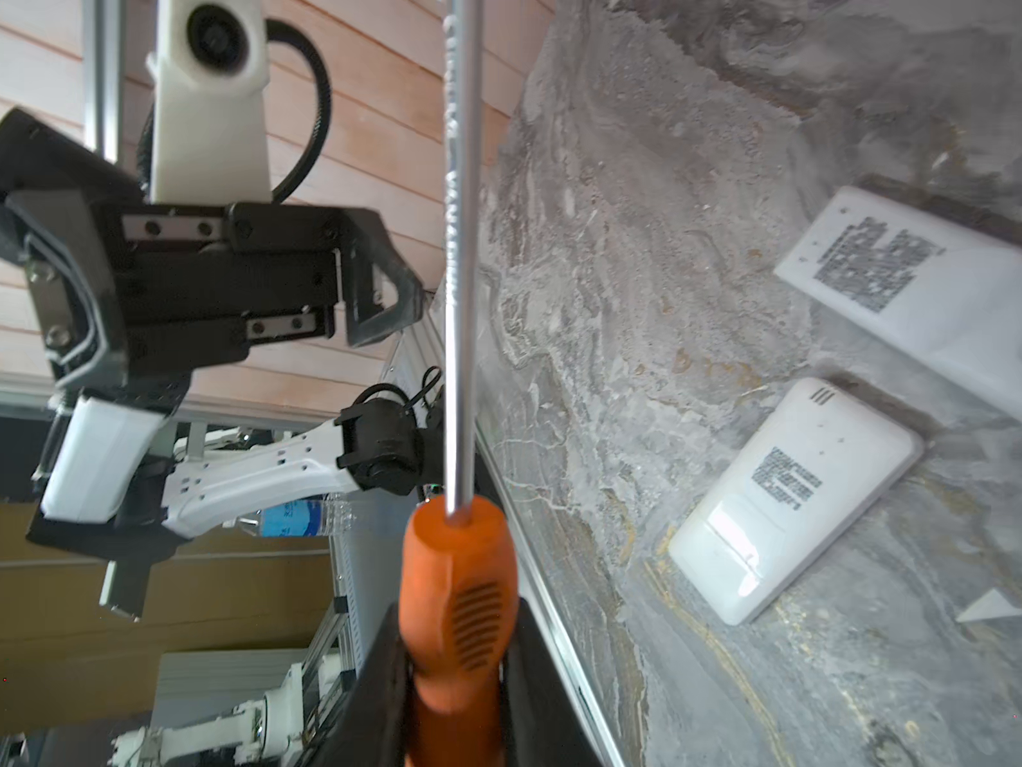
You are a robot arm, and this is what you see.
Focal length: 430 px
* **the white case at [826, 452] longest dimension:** 12.7 cm
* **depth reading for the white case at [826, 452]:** 20.9 cm
